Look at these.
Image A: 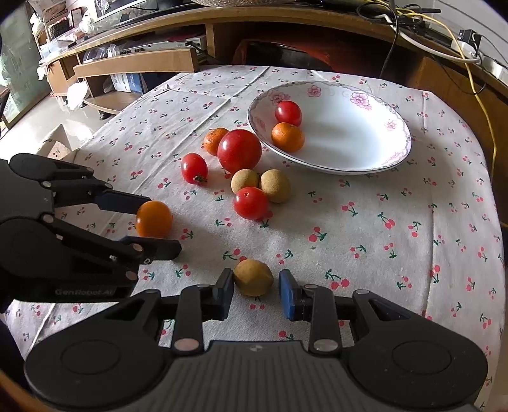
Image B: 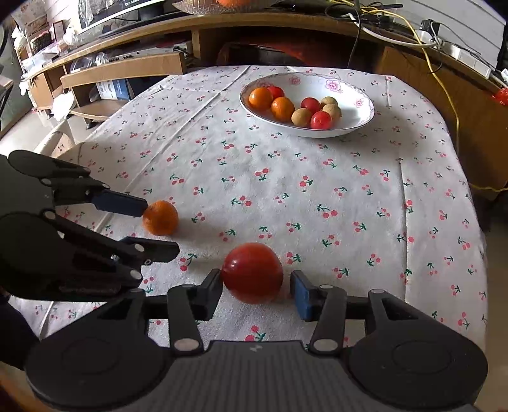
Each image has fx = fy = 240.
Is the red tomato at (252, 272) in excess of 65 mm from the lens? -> Yep
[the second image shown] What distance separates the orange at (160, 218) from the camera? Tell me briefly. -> Depth: 190 mm.
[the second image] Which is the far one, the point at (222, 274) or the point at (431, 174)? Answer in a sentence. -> It's the point at (431, 174).
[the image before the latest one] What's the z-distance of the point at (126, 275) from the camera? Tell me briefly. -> About 116 mm.
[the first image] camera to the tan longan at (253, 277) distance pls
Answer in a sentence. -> The depth is 137 mm.
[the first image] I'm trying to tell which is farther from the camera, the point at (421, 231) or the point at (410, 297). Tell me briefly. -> The point at (421, 231), I'd say.
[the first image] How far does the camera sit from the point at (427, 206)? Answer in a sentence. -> The depth is 194 mm.
